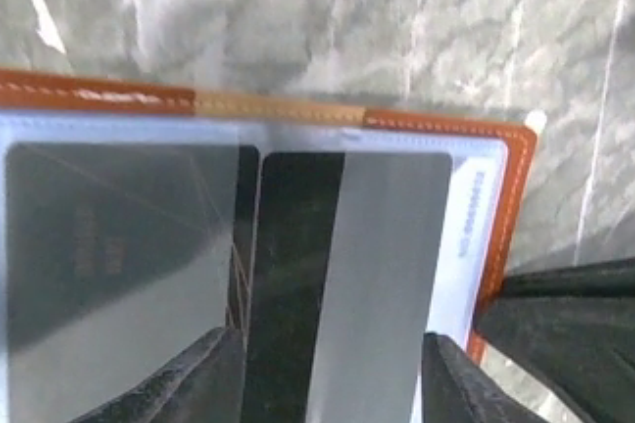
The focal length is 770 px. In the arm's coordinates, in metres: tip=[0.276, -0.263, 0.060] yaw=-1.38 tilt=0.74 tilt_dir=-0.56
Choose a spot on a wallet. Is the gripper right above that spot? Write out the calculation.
Wallet: pixel (85, 222)
Where the gripper would land: (271, 280)
Error right in the picture ≈ -0.041 m
Error up in the picture ≈ 0.021 m
Picture right, in the arm's axes = (cos(yaw), sin(yaw)) = (cos(-1.38), sin(-1.38)) = (0.190, -0.982)
Picture up, in the arm's axes = (-sin(yaw), cos(yaw)) = (0.982, 0.190)
Move = error right × picture right + error up × picture up = -0.041 × (0.190, -0.982) + 0.021 × (0.982, 0.190) = (0.013, 0.044) m
Target = tip + move = (0.276, -0.263) + (0.013, 0.044) = (0.289, -0.219) m
Length of the move = √(0.013² + 0.044²) = 0.046 m
Lined up (within 0.02 m)? 0.046 ≥ 0.02, so no
